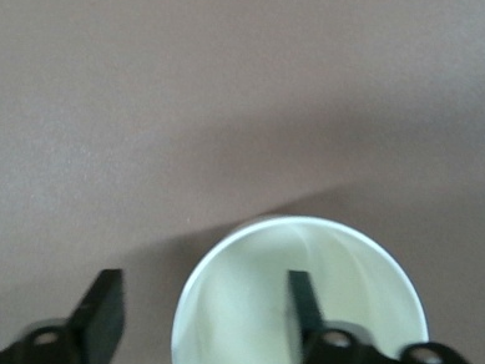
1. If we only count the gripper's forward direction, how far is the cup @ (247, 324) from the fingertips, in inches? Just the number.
1.7
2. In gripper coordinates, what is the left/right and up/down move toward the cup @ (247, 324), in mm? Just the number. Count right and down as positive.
16, 27
